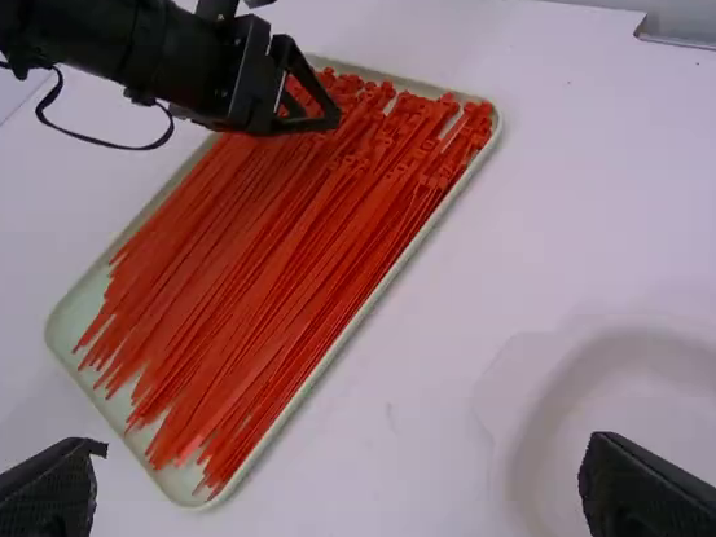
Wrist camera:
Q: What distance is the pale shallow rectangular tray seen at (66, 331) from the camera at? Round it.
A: 0.44 metres
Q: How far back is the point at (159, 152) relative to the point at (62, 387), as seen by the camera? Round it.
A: 0.12 metres
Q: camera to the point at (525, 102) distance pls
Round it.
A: 0.41 metres
